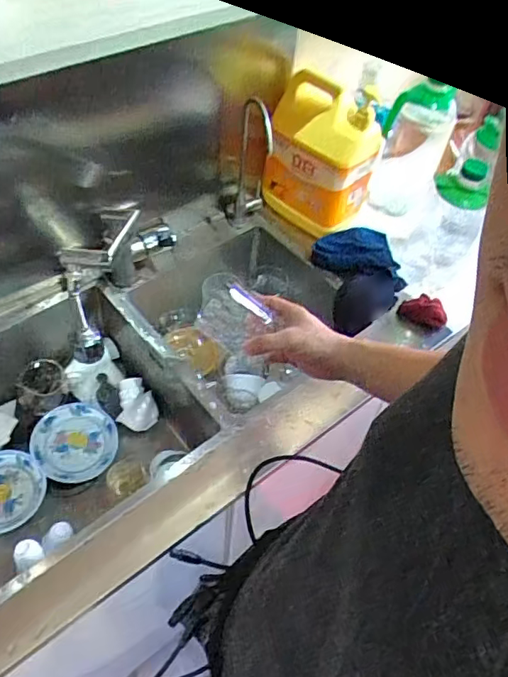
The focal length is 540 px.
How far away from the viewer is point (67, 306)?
1021mm

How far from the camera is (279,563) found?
419 mm

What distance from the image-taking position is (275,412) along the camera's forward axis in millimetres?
862

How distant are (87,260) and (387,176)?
67.9cm

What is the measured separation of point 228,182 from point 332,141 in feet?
0.905

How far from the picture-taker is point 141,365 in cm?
113.7

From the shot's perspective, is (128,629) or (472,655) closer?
(472,655)

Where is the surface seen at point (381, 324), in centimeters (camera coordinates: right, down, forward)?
(23.9, -2.6, 100.5)

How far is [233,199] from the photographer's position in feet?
3.868

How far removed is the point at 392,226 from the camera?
122.6 cm

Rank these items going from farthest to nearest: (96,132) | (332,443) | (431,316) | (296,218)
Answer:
(96,132) → (296,218) → (431,316) → (332,443)

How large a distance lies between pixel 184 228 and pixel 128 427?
0.425 m

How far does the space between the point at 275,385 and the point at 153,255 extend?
0.353m

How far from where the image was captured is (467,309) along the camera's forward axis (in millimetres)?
1010

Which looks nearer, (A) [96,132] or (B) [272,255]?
(B) [272,255]

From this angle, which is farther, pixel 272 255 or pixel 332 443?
pixel 272 255

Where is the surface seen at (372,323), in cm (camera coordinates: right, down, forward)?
(22.1, -2.9, 100.4)

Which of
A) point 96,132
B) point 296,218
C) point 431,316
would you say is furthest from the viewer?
point 96,132

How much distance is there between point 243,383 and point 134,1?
72.0 centimetres

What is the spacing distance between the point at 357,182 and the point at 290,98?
202 mm

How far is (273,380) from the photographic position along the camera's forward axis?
108.8cm

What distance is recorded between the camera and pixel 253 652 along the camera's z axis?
40.3cm

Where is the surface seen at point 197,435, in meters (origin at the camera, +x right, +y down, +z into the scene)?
(-0.112, 0.192, 1.062)
